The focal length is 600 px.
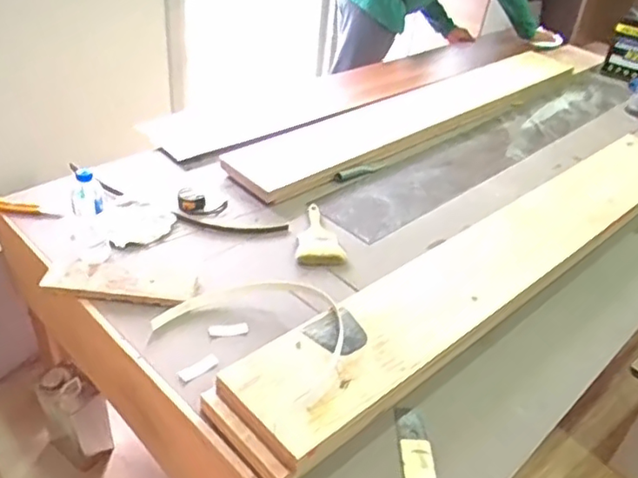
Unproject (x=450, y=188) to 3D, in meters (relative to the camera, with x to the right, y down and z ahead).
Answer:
(0.390, -0.151, 1.788)

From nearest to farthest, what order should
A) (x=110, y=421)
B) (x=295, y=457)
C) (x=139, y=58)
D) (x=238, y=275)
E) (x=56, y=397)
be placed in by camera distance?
(x=295, y=457), (x=238, y=275), (x=56, y=397), (x=110, y=421), (x=139, y=58)

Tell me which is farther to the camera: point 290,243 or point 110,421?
point 110,421

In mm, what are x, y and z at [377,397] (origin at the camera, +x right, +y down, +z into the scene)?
(102, 275, 1045)

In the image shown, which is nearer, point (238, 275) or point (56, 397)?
point (238, 275)

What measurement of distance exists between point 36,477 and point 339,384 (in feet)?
3.637

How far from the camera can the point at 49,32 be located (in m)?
2.202

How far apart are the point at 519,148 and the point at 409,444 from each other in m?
1.301

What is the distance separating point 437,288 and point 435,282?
15 mm

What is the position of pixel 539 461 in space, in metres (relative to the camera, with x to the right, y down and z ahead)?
(0.594, 0.599, 1.628)

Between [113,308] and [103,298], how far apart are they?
3.4 cm

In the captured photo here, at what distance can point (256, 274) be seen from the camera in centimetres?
135.8

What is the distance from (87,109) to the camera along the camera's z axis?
2405mm

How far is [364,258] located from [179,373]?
21.31 inches

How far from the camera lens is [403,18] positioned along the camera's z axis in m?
2.340

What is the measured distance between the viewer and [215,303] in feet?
4.171

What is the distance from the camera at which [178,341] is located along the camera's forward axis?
45.99 inches

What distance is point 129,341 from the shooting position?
115.8 cm

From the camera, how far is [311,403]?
3.260 ft

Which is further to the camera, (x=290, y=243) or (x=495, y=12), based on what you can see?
(x=495, y=12)

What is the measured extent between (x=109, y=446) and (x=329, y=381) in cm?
100.2

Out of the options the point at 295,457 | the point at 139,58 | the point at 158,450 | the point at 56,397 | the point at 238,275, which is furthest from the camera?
the point at 139,58

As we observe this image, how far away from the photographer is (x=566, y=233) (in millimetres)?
1454
